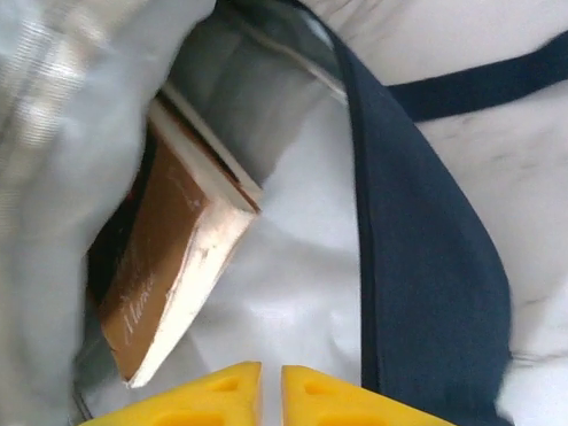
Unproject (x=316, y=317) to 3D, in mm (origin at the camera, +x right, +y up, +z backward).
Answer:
(19, -63, -272)

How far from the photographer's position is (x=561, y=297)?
0.209 meters

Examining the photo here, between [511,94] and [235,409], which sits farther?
[511,94]

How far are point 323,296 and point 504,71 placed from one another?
0.159 metres

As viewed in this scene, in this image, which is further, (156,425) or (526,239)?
(526,239)

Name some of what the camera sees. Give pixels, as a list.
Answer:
- brown book [178, 266]

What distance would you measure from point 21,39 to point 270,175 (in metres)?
0.198

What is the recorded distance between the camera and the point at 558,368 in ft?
0.672

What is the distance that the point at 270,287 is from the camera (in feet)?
0.935

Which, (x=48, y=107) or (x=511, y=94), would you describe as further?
(x=511, y=94)

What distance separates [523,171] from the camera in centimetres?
22.9

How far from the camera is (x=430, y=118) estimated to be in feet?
0.847

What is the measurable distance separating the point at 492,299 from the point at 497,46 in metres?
0.138

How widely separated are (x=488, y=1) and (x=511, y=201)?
0.116 metres

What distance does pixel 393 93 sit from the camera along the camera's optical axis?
10.77 inches

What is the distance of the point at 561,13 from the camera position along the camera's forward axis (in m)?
0.233

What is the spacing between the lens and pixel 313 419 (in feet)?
0.225

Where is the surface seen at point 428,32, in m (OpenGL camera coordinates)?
(0.087, 0.108, -0.272)
